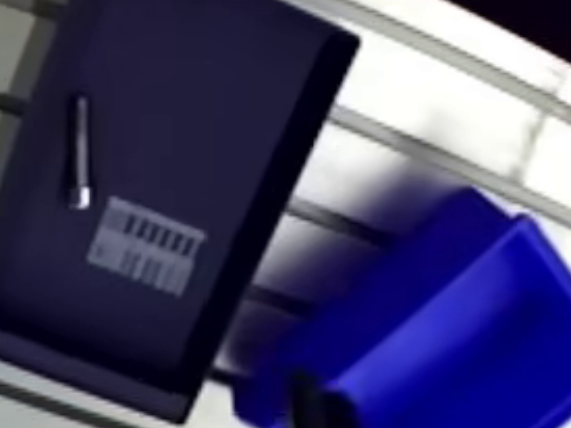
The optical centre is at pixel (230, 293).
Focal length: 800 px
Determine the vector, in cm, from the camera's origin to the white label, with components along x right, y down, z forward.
-4.2, -2.2, 39.0
